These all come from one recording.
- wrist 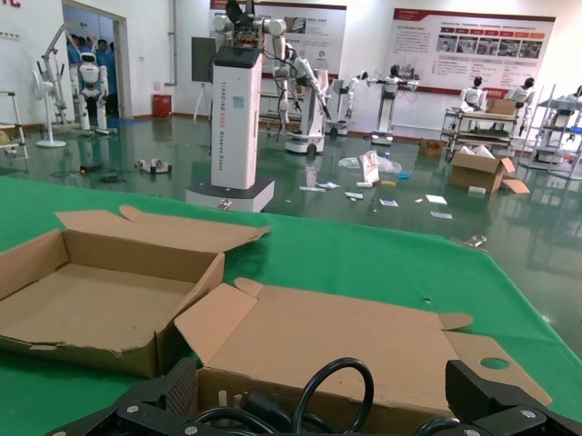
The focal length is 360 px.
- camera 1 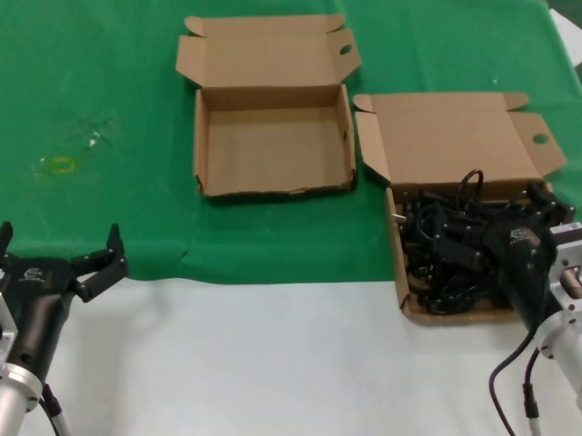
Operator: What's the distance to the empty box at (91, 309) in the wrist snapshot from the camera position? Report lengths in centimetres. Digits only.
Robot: 42.7
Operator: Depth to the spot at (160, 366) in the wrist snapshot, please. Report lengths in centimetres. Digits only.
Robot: 33.2
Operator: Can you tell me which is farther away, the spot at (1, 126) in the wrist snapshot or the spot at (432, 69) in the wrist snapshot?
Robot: spot at (432, 69) in the wrist snapshot
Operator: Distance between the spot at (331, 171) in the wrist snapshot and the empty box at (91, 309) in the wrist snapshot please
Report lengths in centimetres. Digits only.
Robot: 432.6
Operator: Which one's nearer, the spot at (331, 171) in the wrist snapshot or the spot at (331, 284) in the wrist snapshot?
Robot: spot at (331, 284) in the wrist snapshot
